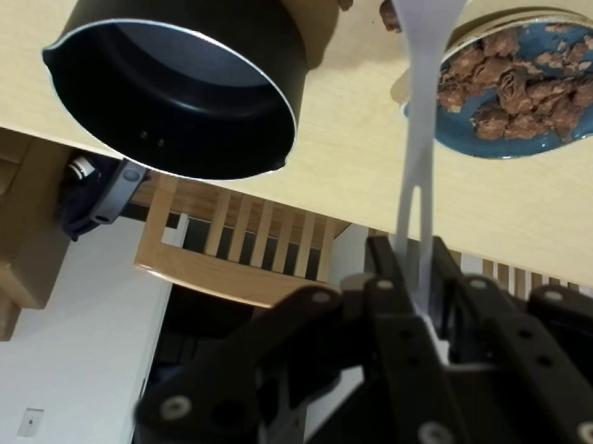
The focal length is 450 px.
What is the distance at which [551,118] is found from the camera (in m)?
0.43

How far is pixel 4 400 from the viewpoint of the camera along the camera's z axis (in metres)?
2.07

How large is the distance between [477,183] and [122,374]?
2.07 metres

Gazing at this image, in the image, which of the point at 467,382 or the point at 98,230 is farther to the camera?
the point at 98,230

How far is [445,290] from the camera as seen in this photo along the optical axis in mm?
135

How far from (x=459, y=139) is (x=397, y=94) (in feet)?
0.27

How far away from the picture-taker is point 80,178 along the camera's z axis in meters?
1.92

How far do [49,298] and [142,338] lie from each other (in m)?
0.47

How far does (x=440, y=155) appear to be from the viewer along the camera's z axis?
55.3cm

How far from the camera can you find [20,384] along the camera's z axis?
210.2cm

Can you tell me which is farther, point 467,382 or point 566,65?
point 566,65

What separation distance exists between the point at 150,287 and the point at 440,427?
242.3 cm

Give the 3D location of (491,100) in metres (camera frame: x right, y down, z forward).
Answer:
(0.193, -0.121, 0.438)

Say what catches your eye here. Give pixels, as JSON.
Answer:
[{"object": "pale spoon", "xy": [420, 147]}]

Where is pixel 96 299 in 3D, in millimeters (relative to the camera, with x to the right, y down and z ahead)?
(-969, 377, 2272)

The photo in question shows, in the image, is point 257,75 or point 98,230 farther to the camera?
point 98,230

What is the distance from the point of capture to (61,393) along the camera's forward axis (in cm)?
212.2

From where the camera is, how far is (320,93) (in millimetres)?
483
